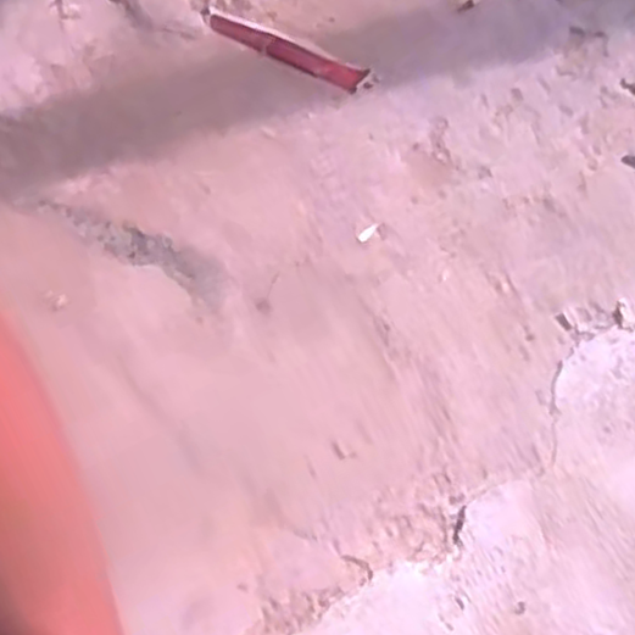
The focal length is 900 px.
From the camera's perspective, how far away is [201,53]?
69.8cm

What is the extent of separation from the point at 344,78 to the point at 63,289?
26.6 cm

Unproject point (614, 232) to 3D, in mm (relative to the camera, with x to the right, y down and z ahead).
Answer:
(216, -60, 667)

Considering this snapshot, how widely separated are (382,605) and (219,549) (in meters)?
0.108

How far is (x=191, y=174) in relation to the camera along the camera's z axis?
652 mm

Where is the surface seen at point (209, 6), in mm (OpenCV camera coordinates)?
(-84, -235, 704)

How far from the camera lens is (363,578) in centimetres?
55.3

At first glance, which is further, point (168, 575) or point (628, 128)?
point (628, 128)

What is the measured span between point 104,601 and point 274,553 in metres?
0.159

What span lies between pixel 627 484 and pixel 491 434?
0.096 meters

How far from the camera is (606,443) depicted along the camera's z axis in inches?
23.77

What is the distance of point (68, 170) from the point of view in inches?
25.45

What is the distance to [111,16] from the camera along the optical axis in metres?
0.703

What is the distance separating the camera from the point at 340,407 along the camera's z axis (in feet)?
1.962

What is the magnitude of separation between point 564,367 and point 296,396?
0.185 metres

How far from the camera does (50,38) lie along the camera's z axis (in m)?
0.688

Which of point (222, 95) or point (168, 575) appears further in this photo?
point (222, 95)

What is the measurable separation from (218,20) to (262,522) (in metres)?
0.385

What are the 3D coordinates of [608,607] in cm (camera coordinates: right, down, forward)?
(18.8, 18.9, 57.3)

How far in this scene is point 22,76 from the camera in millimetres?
673
